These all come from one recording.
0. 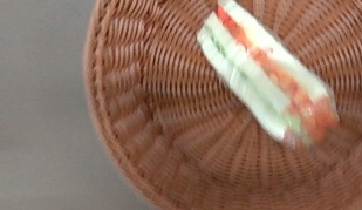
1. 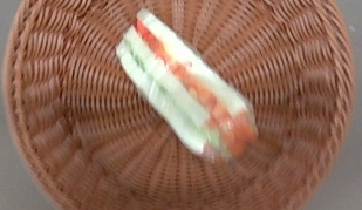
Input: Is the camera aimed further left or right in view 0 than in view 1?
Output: left
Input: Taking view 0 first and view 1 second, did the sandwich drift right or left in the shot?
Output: left
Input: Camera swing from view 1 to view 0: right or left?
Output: left
